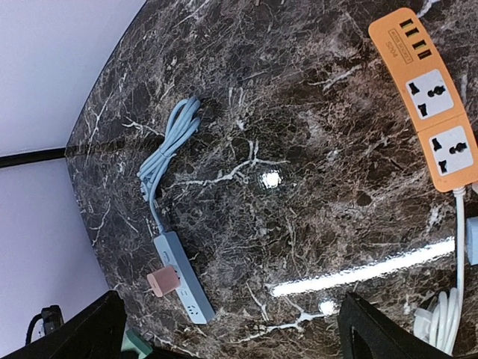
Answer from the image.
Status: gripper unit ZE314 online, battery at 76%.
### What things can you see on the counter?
Power strips, cables and a small pink block

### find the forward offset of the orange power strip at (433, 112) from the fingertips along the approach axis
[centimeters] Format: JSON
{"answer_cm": 10.6}

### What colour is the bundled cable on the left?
Light blue

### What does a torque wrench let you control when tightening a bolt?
How much turning force is applied

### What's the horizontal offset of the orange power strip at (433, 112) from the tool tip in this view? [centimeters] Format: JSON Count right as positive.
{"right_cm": 16.3}

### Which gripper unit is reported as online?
The gripper unit online is ZE314.

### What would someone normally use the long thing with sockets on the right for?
Plugging in electrical devices

